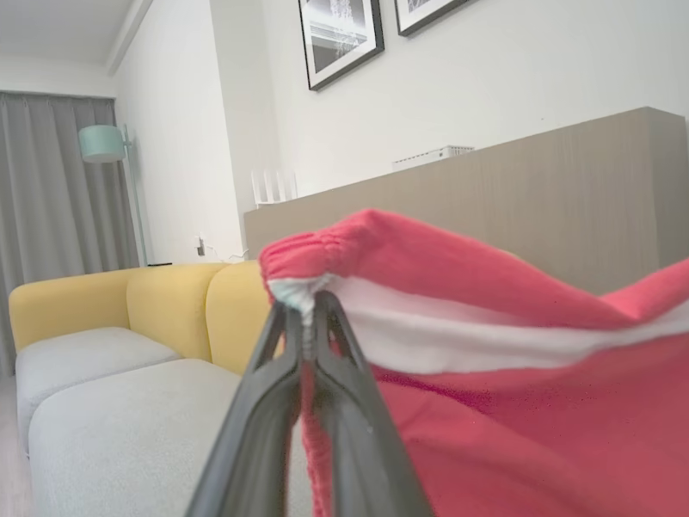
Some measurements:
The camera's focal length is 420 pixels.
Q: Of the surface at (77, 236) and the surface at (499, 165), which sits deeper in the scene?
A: The surface at (77, 236).
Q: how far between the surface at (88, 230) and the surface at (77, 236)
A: Around 0.08 m.
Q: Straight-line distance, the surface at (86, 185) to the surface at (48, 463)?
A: Around 2.82 m.
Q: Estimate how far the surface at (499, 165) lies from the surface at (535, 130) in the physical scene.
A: Around 0.28 m.
